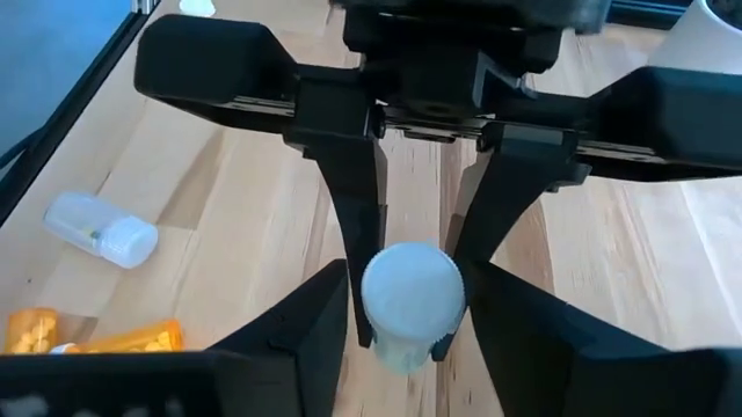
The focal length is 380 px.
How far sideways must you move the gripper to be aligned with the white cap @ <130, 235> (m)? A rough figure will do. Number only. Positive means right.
-0.17

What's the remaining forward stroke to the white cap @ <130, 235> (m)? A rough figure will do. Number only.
0.13

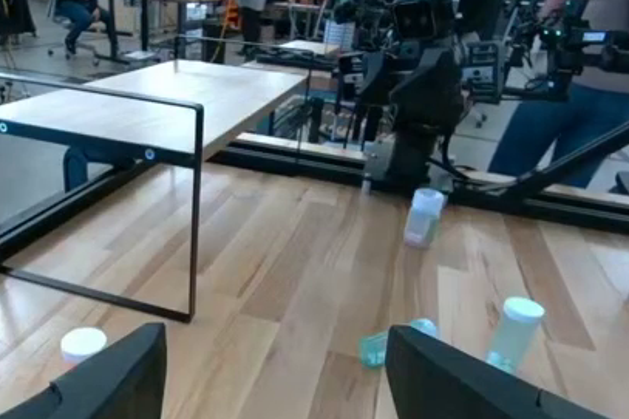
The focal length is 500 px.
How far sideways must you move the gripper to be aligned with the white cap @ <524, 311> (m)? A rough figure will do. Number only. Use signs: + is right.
+0.19

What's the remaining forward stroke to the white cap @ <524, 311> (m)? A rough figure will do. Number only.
0.22

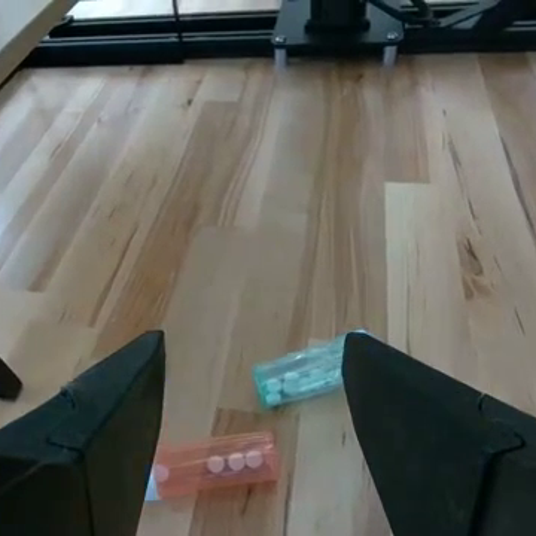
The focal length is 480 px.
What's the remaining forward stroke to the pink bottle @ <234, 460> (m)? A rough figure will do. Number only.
0.08

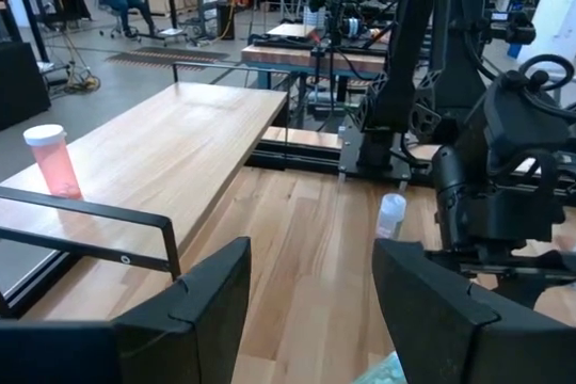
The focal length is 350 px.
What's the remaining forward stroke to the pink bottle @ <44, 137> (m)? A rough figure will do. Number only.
0.16

